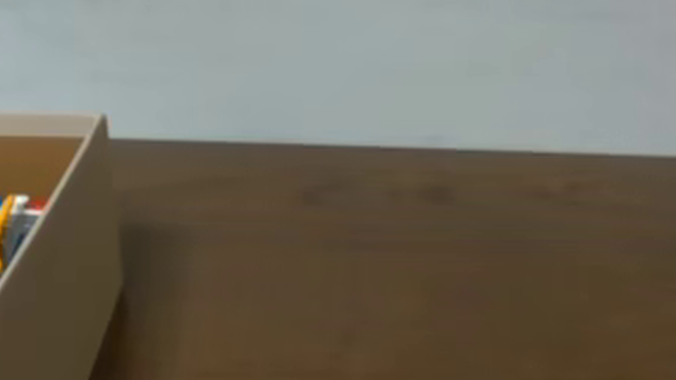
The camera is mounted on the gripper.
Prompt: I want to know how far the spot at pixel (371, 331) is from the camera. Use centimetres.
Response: 40.3 cm.

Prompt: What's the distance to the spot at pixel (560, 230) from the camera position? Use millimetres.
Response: 512 mm.

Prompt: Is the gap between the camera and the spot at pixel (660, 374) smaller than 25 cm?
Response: No.

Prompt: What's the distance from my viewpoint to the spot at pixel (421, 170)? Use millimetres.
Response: 584 mm.

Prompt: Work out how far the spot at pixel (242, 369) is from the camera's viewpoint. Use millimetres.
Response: 372 mm.

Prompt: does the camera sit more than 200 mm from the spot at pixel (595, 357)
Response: Yes.

